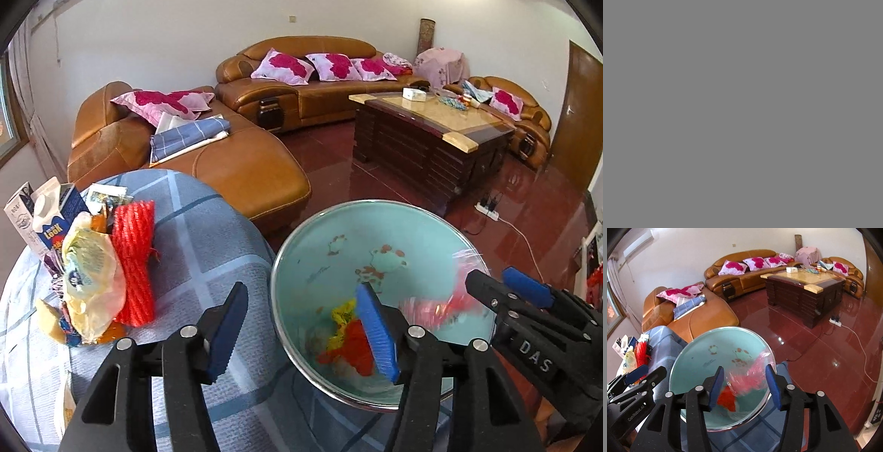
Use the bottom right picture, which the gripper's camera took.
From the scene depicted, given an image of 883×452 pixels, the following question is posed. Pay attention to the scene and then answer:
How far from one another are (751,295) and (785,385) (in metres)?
1.883

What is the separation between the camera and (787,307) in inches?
44.40

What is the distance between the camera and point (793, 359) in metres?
0.792

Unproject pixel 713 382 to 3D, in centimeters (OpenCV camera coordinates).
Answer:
(-2.7, 3.7, 8.7)

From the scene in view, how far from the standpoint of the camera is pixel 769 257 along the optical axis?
1.886 meters

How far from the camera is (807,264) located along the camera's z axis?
6.901 ft

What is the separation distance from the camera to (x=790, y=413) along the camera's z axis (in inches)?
1.97

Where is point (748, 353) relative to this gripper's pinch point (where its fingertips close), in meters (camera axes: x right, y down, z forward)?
(0.011, -0.005, 0.145)

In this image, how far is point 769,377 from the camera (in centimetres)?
10.4

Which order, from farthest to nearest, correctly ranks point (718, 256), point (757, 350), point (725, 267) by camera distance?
point (718, 256) > point (725, 267) > point (757, 350)

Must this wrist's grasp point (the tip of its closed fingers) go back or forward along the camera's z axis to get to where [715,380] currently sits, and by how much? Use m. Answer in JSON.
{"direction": "back", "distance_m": 0.039}

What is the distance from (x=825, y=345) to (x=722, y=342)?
3.117 feet

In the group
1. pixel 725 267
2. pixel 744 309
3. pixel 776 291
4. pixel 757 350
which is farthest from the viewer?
pixel 725 267

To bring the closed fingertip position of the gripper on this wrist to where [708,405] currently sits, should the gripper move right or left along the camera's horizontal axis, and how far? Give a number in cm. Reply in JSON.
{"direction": "left", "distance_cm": 2.6}

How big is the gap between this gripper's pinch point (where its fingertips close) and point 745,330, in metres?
0.107

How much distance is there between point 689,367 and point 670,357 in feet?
0.191

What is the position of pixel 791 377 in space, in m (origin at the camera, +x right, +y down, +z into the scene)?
(0.357, 0.265, 0.701)

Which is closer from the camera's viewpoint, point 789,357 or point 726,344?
point 726,344

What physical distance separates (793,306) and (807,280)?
1.123ft

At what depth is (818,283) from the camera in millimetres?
728

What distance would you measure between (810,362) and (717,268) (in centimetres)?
221.0

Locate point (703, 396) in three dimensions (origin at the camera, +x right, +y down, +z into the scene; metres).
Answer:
(-0.030, 0.043, 0.069)

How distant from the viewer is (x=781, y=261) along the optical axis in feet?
5.953

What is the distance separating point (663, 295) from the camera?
989 millimetres

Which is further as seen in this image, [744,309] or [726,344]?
[744,309]

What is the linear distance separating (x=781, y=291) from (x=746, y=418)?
1.223 metres

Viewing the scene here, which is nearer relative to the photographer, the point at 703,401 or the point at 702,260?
the point at 703,401
